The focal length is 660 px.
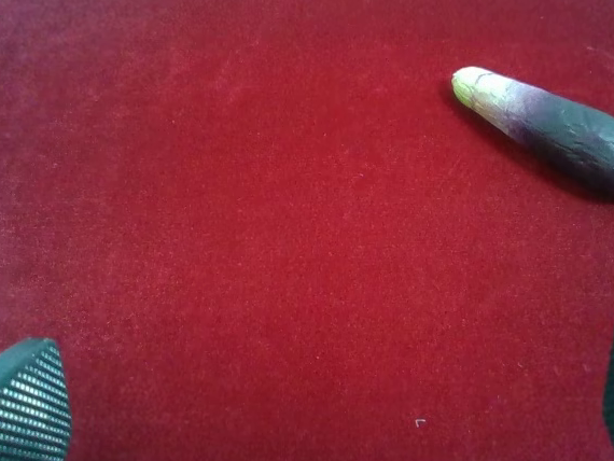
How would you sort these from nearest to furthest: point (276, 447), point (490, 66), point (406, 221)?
point (276, 447), point (406, 221), point (490, 66)

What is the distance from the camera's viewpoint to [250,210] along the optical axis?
17.14 inches

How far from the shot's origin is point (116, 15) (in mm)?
544

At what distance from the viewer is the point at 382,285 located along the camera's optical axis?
15.80 inches

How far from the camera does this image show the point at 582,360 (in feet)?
1.219

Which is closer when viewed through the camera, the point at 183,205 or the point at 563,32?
the point at 183,205

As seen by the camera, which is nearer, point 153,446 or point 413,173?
point 153,446

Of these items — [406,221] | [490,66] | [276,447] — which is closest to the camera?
[276,447]

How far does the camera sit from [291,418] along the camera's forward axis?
1.180 ft

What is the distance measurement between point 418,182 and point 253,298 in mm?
138

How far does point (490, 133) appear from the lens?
0.465m

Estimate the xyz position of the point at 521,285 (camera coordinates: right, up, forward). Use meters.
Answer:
(0.130, -0.034, 0.398)

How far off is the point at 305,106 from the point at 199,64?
9.4 centimetres

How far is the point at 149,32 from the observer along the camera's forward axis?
532 mm

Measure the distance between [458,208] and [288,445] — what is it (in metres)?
0.186

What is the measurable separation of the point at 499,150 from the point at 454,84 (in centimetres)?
5.9

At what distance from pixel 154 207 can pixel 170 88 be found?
0.356 ft

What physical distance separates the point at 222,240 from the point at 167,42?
7.68 inches

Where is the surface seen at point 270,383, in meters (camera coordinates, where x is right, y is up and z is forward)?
(-0.020, -0.086, 0.371)

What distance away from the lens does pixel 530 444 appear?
13.69 inches

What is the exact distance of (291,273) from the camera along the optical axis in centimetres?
40.9

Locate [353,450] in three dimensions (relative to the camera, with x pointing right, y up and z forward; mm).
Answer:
(25, -116, 349)
